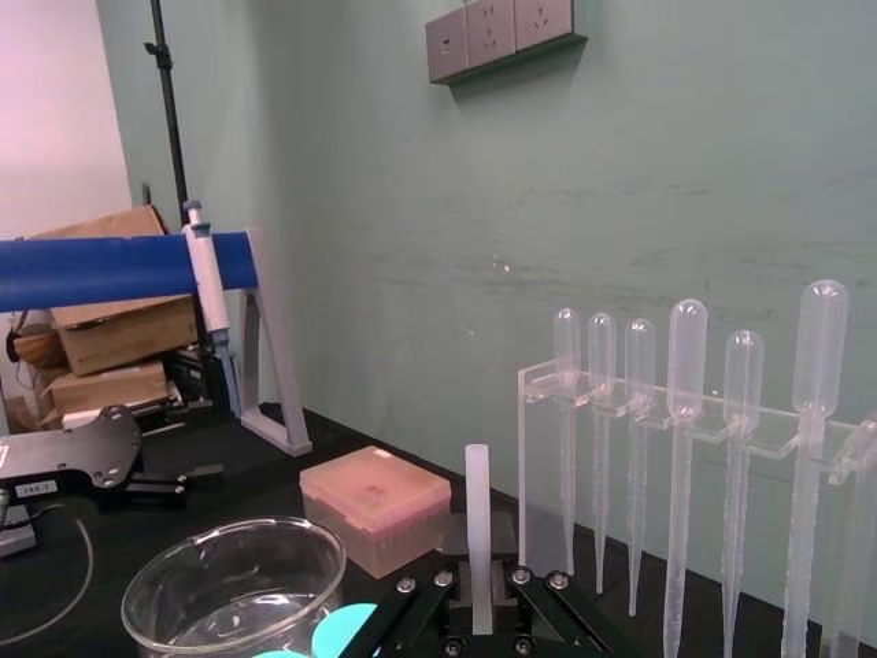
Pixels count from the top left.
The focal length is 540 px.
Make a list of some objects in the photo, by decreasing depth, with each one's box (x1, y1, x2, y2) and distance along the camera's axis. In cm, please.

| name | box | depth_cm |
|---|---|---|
| cardboard box | [33, 206, 197, 376] | 162.7 |
| cardboard box | [45, 362, 169, 418] | 160.5 |
| pink plastic box | [300, 447, 451, 578] | 42.0 |
| clear acrylic rack | [518, 361, 877, 658] | 30.9 |
| clear glass dish | [122, 517, 347, 658] | 28.5 |
| clear plastic pipette | [554, 308, 581, 574] | 28.2 |
| clear plastic pipette | [588, 313, 617, 594] | 26.4 |
| clear plastic pipette | [625, 318, 656, 617] | 24.9 |
| clear plastic pipette | [663, 299, 707, 658] | 22.2 |
| clear plastic pipette | [722, 330, 763, 658] | 21.0 |
| turquoise round cap | [312, 603, 377, 658] | 19.5 |
| clear plastic pipette | [781, 280, 848, 658] | 19.5 |

